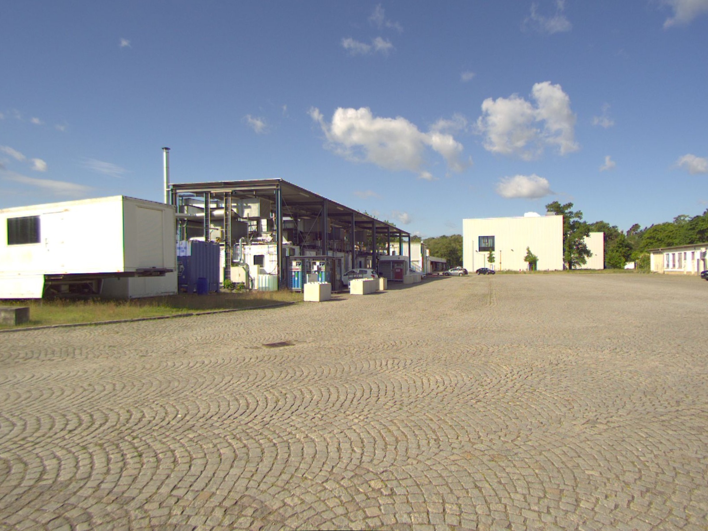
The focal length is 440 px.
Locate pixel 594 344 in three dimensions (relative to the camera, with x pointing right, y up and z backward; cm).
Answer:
(432, -138, -796)

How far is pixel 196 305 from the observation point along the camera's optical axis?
610 inches

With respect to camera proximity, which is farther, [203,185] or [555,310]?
[203,185]

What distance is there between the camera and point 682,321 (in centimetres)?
1056

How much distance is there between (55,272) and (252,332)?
9.77m

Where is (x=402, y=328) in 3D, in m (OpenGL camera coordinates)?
(1.13, -1.42, -10.23)

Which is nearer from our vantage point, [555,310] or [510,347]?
[510,347]

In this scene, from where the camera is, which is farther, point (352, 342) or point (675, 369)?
point (352, 342)

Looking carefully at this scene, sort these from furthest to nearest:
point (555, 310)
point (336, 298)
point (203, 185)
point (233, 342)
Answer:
point (203, 185)
point (336, 298)
point (555, 310)
point (233, 342)

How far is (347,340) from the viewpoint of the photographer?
879 cm

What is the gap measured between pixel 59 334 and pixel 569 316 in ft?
42.7

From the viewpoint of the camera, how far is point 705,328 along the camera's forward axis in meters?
9.68

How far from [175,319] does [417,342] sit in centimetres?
751

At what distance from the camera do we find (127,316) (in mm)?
13129

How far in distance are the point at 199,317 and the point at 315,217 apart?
28.0 m

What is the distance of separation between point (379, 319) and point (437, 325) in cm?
238

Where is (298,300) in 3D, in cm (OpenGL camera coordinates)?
(-239, -145, -1876)

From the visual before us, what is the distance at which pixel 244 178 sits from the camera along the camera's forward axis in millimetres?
28510

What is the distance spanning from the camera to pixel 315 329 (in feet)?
35.6

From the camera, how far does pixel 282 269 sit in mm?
28227

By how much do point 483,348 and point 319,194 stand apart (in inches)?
1089

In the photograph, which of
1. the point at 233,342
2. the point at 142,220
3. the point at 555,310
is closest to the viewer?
the point at 233,342

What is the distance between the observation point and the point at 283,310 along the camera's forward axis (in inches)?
580
